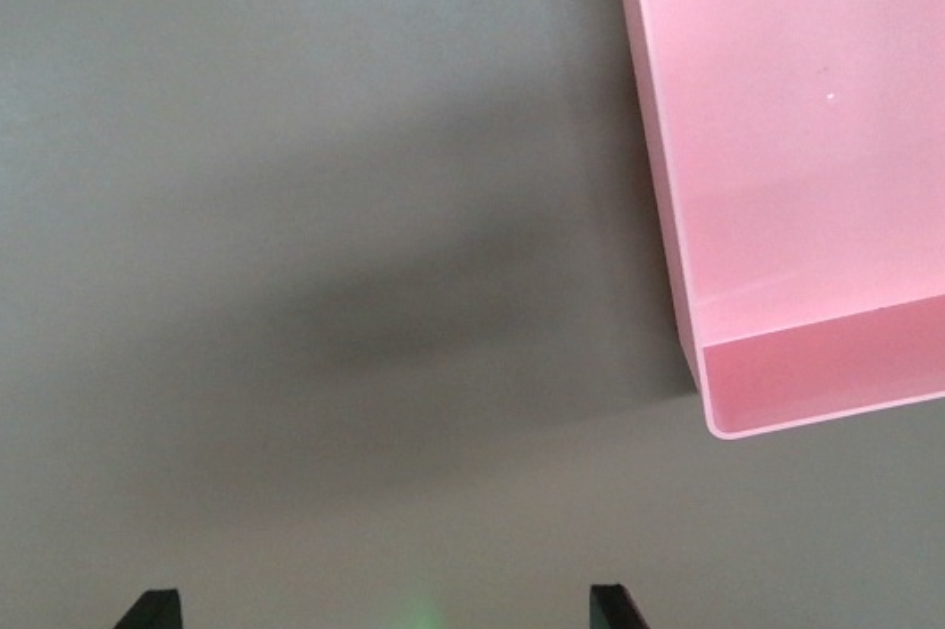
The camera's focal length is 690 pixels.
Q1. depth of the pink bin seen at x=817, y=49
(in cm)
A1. about 40.6 centimeters

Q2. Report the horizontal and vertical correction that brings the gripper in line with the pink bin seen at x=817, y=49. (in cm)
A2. right: 24.0 centimeters, up: 20.4 centimeters

